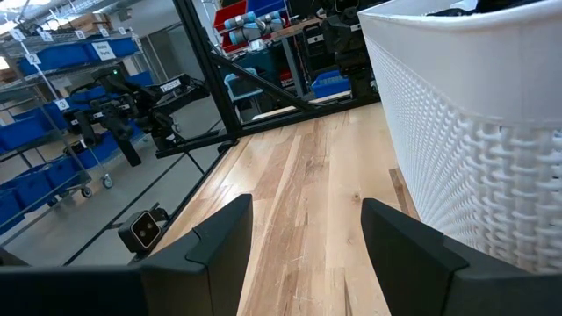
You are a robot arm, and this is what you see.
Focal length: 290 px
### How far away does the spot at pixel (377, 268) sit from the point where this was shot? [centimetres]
9.3 centimetres

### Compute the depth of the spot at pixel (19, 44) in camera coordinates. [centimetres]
291.7 centimetres

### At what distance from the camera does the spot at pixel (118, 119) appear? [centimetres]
74.1 centimetres

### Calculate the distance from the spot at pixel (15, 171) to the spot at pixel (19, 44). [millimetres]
1329 millimetres

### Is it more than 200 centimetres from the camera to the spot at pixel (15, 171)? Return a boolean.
true

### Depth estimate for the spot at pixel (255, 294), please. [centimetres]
29.4 centimetres

